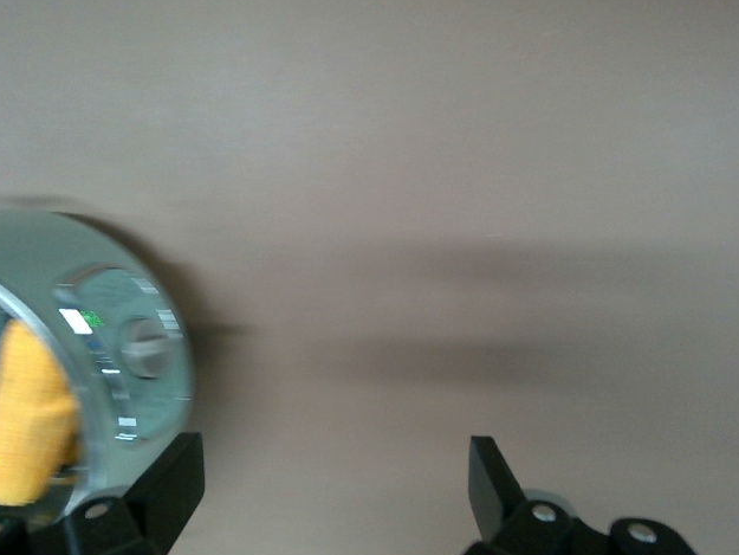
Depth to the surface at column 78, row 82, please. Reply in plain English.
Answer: Close to 34.7 cm.
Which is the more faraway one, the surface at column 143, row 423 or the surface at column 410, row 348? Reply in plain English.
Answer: the surface at column 410, row 348
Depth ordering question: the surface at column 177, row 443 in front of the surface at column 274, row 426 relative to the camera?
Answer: Yep.
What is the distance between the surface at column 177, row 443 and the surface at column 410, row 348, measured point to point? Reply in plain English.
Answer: About 25.4 cm, straight-line.
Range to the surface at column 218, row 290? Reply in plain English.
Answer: Depth: 37.5 cm.
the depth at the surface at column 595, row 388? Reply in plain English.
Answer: Roughly 37.4 cm from the viewpoint.
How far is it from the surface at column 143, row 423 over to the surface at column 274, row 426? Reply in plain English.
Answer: Around 13.2 cm.
